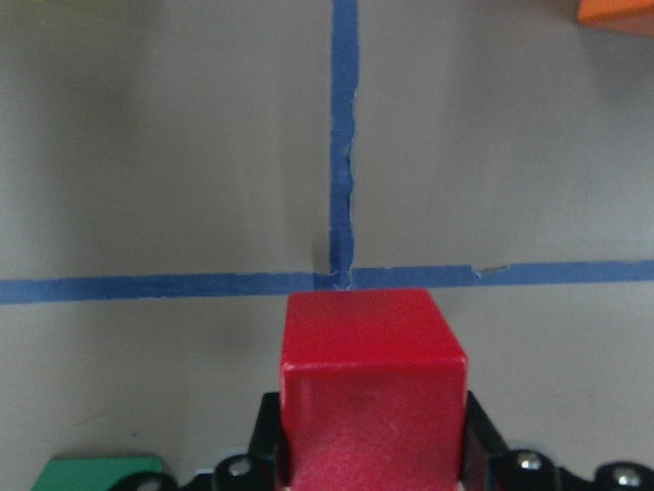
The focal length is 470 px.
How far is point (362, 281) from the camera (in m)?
0.194
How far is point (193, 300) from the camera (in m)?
0.190
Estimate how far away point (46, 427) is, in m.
0.203
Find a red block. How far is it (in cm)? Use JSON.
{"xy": [375, 362], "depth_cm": 12.3}
